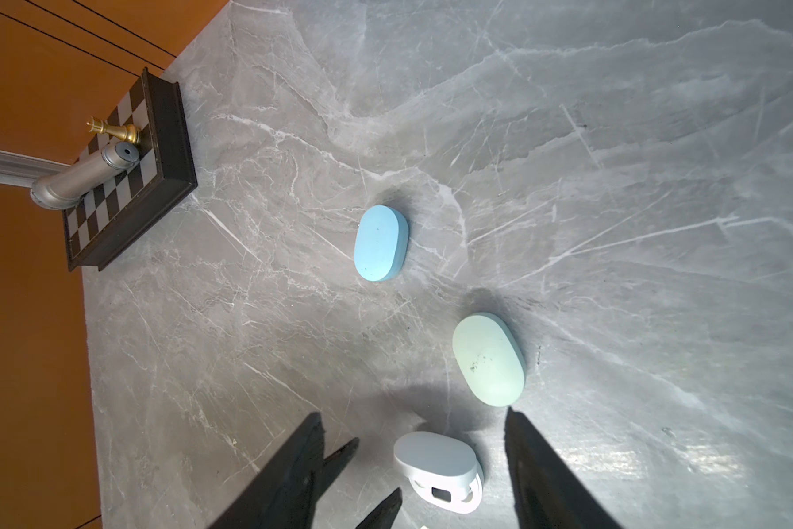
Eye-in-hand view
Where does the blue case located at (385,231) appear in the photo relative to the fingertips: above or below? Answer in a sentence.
In the photo, the blue case located at (385,231) is above the fingertips.

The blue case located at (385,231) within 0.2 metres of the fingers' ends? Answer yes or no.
yes

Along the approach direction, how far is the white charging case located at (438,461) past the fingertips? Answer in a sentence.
Depth-wise, along the approach, the white charging case located at (438,461) lies in front of the fingers by 0.060 metres.

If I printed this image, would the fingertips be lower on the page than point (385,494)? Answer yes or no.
No.

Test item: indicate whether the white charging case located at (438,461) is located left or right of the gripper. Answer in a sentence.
With respect to the fingers, the white charging case located at (438,461) is located on the right.

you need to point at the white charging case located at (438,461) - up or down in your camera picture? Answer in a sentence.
To be aimed dead at the white charging case located at (438,461), I should move in my camera view down.

